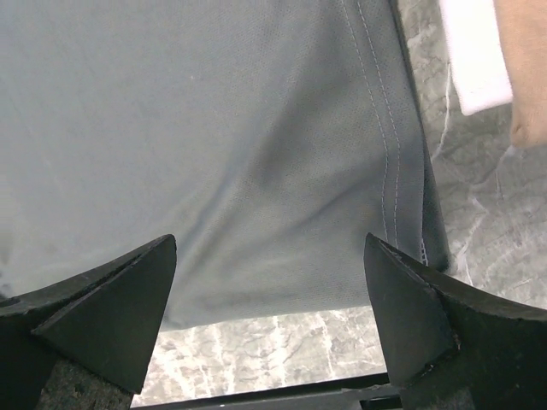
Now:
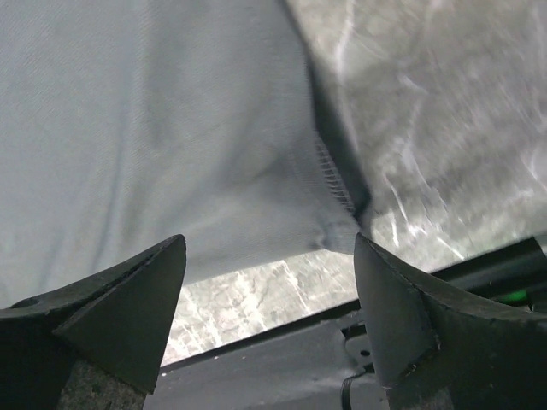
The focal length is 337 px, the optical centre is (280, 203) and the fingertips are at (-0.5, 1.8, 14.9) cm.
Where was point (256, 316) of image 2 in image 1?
[279, 371]
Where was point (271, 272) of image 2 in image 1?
[309, 331]
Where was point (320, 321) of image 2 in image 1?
[341, 388]
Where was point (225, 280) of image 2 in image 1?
[261, 330]
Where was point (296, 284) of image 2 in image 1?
[329, 348]
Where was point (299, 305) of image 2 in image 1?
[326, 369]
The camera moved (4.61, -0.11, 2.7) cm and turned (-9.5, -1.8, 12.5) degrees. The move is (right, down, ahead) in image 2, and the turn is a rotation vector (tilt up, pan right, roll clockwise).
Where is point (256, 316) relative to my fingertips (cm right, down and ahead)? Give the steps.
In image 1: (279, 371)
Lens distortion: small
Without the rotation = (279, 371) rotated by (9.5, 1.8, -12.5) degrees = (318, 302)
Disparity in x = 318 − 256 = 62 px
Pixels from centre = 318 − 280 = 38 px
Depth = (focal length × move right − pixels from centre × move ahead) / disparity = (337 × 4.61 − 38 × 2.7) / 62 = (1553.57 − 102.6) / 62 = 1450.97 / 62 = 23.4 cm
Right of the camera = (x − centre x) × depth / focal length = (256 − 280) × 23.4 / 337 = -1.7 cm
Down from the camera = (y − centre y) × depth / focal length = (316 − 203) × 23.4 / 337 = 7.8 cm
Offset = (right, down, depth) − fingertips = (-1.7, 7.8, 23.4) − (-0.5, 1.8, 14.9) = (-1.2, 6.0, 8.5) cm
Between the fingers? no
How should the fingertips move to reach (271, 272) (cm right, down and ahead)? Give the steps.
In image 1: (309, 331)
Lens distortion: small
Without the rotation = (309, 331) rotated by (9.5, 1.8, -12.5) degrees = (338, 261)
Disparity in x = 338 − 271 = 67 px
Pixels from centre = 338 − 280 = 58 px
Depth = (focal length × move right − pixels from centre × move ahead) / disparity = (337 × 4.61 − 58 × 2.7) / 67 = (1553.57 − 156.6) / 67 = 1396.97 / 67 = 20.9 cm
Right of the camera = (x − centre x) × depth / focal length = (271 − 280) × 20.9 / 337 = -0.6 cm
Down from the camera = (y − centre y) × depth / focal length = (272 − 203) × 20.9 / 337 = 4.3 cm
Offset = (right, down, depth) − fingertips = (-0.6, 4.3, 20.9) − (-0.5, 1.8, 14.9) = (-0.1, 2.5, 6.0) cm
Between the fingers? no
